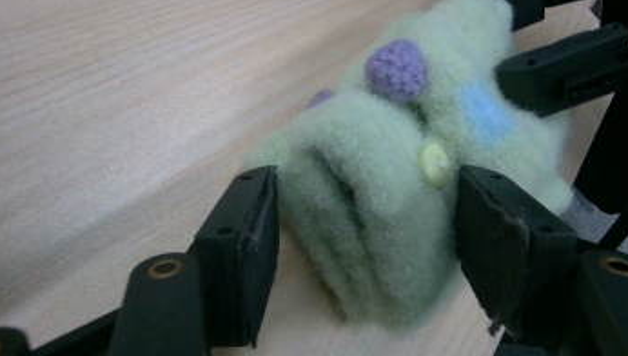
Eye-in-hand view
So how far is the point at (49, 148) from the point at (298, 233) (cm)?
6.5 centimeters
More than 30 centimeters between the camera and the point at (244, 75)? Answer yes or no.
No
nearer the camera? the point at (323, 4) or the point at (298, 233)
The point at (298, 233)
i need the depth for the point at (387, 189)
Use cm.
9.7 centimeters
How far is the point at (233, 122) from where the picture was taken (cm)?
12.0 centimeters
